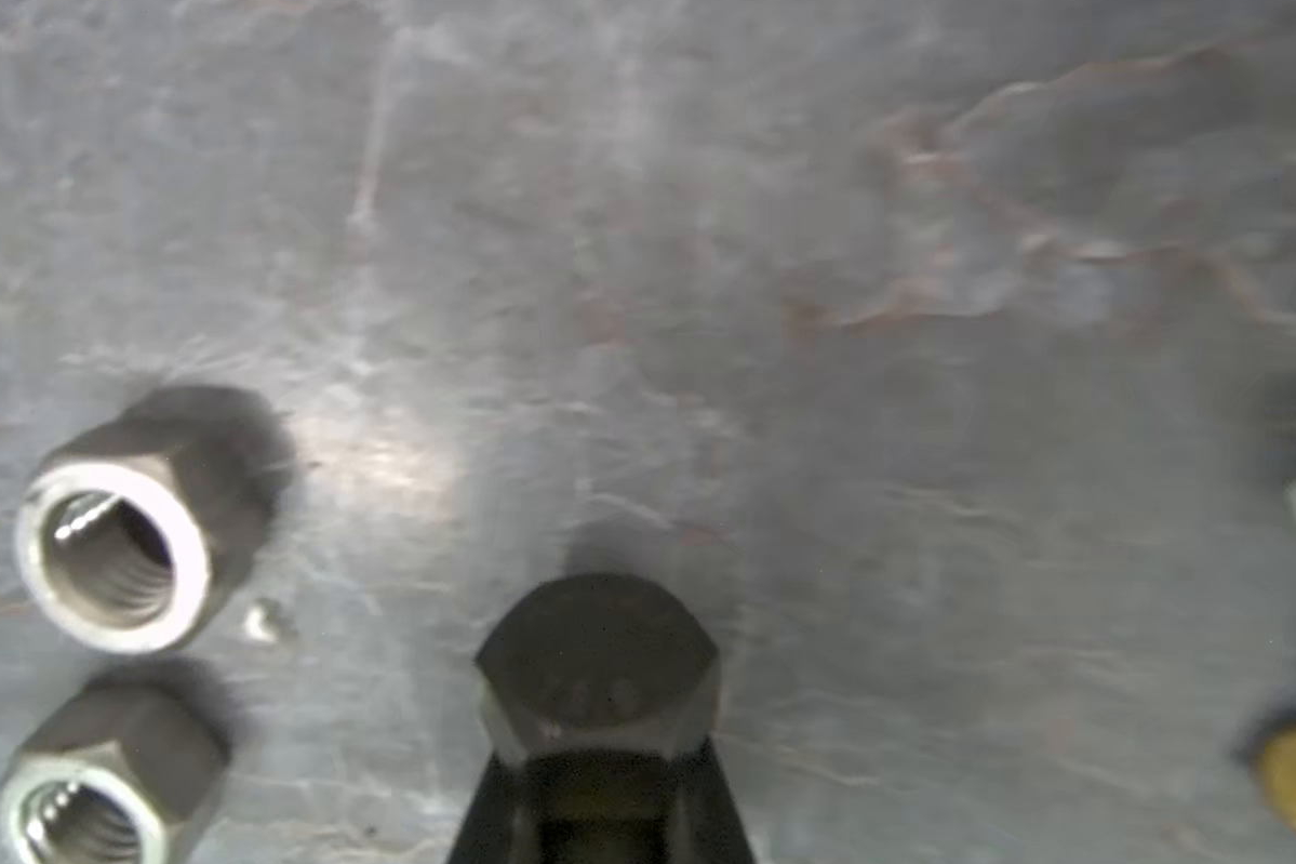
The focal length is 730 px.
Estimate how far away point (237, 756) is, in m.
0.105
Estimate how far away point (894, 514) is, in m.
0.091
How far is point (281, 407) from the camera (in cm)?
9.3
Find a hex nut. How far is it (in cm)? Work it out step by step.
Pixel: (144, 812)
Edge pixels: (27, 739), (191, 851)
Span in the image = √((191 − 27)² + (851 − 739)²) = 199 px
Actual span ≈ 2.5 cm
Distance = focal length × actual span / span in the image = 730 × 2.5 / 199 = 9.2 cm
